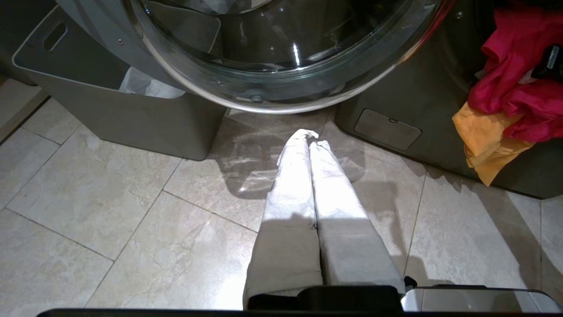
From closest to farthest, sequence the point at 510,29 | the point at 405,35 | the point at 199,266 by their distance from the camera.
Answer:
the point at 405,35, the point at 510,29, the point at 199,266

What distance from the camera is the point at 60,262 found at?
691mm

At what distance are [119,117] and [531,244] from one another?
111.9 centimetres

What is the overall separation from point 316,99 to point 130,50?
258mm

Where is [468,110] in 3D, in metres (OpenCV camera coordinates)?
(0.386, -0.108, 0.605)

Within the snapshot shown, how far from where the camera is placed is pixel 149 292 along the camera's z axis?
0.670 meters

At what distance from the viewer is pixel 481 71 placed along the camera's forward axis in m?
0.580

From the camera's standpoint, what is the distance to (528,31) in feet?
1.569

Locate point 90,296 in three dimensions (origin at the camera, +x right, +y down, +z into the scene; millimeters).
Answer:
(-451, 313, 660)

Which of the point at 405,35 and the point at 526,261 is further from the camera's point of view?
the point at 526,261

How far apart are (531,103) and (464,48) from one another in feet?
0.513

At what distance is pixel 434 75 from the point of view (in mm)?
606

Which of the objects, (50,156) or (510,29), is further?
(50,156)

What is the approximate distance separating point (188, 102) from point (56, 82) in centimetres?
27.5

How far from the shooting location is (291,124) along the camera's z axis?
909 millimetres

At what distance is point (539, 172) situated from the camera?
74.0 cm

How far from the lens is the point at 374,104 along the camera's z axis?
74.2 centimetres

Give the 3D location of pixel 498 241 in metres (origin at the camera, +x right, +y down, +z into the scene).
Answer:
(0.580, 0.217, 0.780)

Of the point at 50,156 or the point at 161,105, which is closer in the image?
the point at 161,105

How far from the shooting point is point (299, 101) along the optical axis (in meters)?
0.388

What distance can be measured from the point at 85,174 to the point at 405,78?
862 millimetres

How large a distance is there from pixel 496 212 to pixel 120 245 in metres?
1.023

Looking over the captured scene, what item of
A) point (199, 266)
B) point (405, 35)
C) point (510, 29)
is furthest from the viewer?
point (199, 266)
